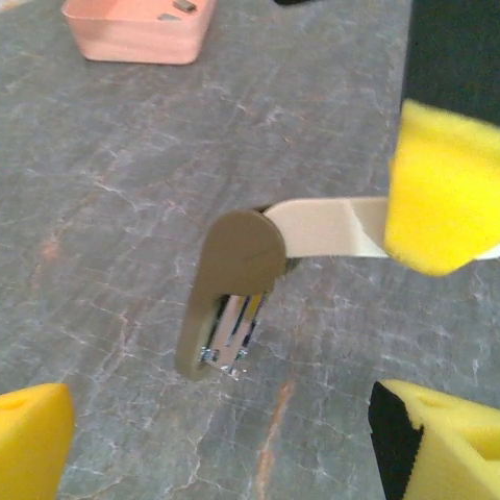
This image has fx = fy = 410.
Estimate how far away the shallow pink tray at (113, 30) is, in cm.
38.2
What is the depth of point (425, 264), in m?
0.10
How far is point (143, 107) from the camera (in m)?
0.35
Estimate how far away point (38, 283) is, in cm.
24.6
